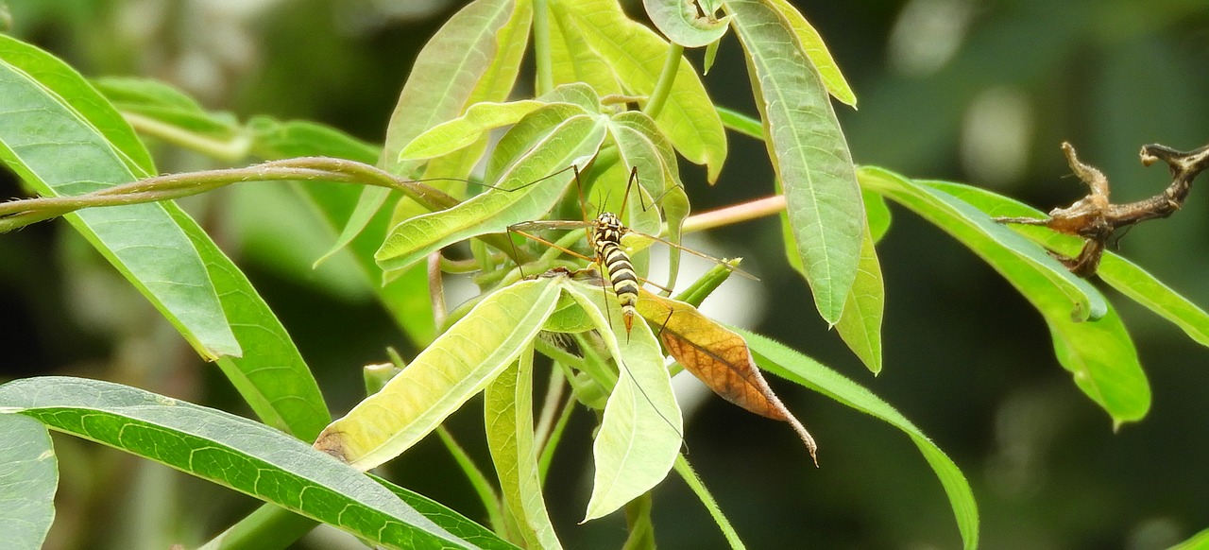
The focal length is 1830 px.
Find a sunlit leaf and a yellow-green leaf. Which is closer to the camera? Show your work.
Sunlit leaf: at (1045, 291), depth ≈ 34.7 cm
Yellow-green leaf: at (443, 376), depth ≈ 25.1 cm
Depths: 25.1 < 34.7
Closer: yellow-green leaf
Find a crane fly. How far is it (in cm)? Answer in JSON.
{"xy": [612, 248], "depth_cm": 27.4}
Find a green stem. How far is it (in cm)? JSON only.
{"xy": [664, 81], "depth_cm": 28.8}
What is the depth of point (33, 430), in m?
0.239
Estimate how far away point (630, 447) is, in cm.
23.8
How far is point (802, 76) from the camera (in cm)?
27.5
